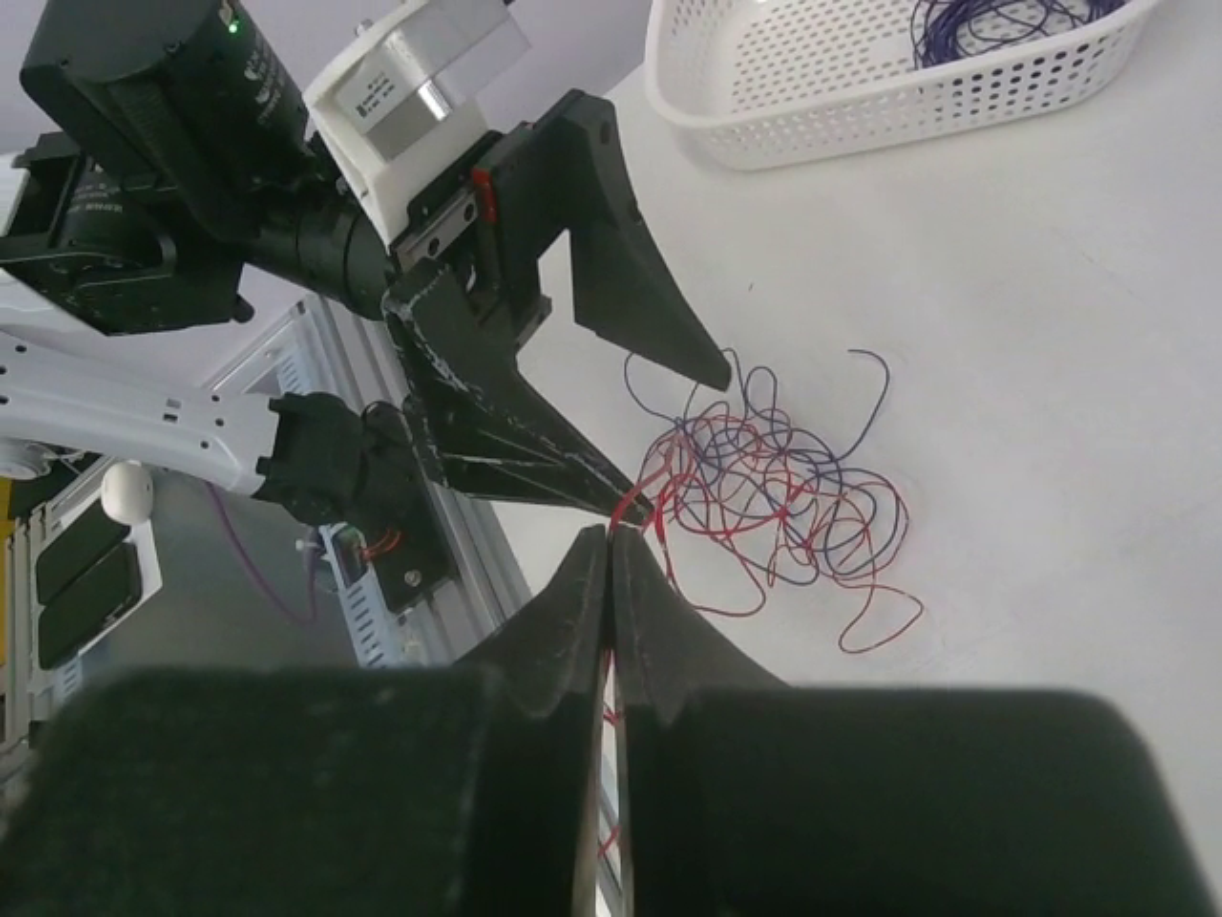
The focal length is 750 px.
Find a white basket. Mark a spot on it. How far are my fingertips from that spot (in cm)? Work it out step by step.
Where the fingertips would meet: pixel (606, 556), depth: about 14.9 cm
White basket: pixel (774, 81), depth: about 63.4 cm
Forward = object depth - fingertip depth = 63.4 - 14.9 = 48.5 cm
Right of the fingertips: about 13.9 cm
Down from the fingertips: about -34.9 cm
Distance = sqrt(forward^2 + right^2 + down^2) = sqrt(48.5^2 + 13.9^2 + (-34.9)^2) = 61.3 cm
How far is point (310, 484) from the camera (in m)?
0.536
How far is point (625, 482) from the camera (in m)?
0.269
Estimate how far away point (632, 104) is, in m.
0.706
